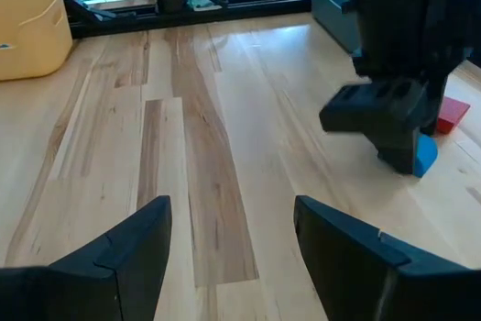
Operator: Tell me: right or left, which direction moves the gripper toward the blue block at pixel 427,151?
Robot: right
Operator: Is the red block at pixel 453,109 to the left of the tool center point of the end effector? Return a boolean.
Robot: false
